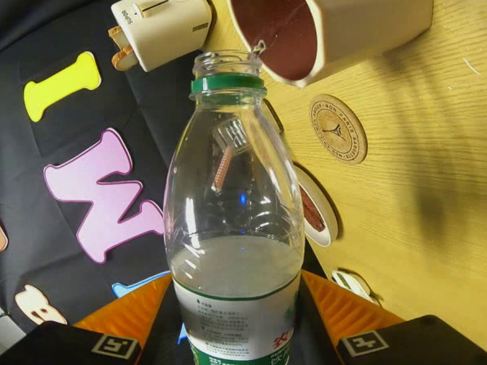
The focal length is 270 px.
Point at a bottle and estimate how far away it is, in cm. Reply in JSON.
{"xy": [232, 213], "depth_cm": 9.9}
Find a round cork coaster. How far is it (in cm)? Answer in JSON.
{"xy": [335, 120], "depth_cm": 30.9}
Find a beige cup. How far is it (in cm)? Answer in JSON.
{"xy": [331, 2], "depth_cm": 8.6}
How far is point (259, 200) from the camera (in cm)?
10.1
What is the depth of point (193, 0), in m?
0.363
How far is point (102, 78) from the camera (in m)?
0.687
